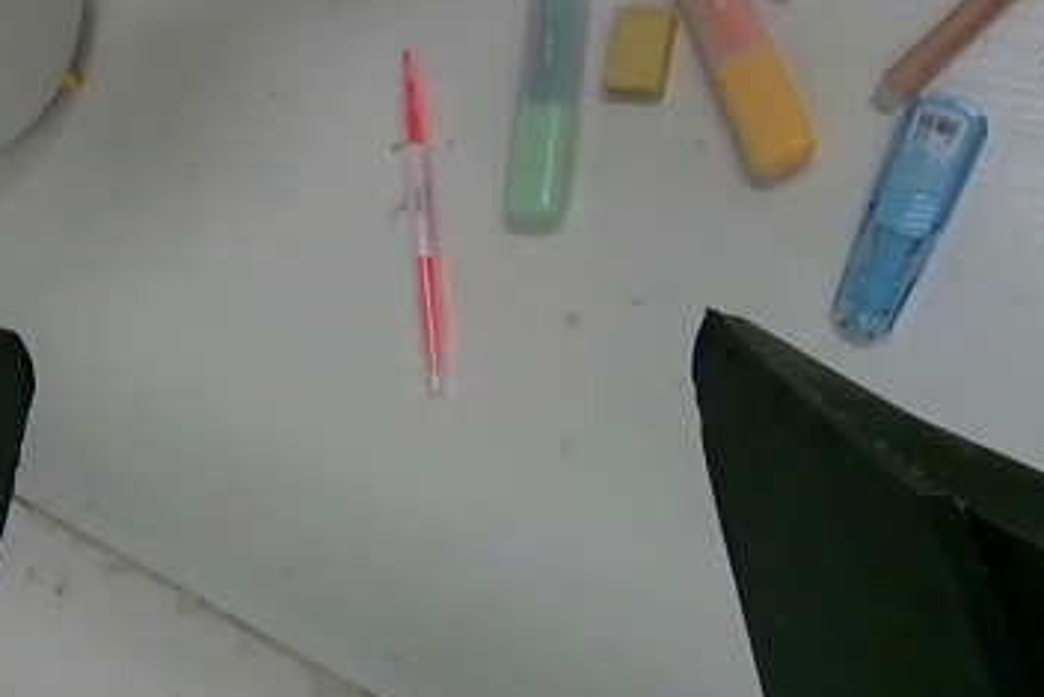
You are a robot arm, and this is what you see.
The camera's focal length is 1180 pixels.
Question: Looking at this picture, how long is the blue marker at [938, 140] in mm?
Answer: 88mm

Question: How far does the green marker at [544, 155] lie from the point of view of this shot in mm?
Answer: 449mm

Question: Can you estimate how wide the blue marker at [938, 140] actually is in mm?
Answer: 24mm

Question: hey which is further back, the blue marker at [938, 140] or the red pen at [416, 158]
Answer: the red pen

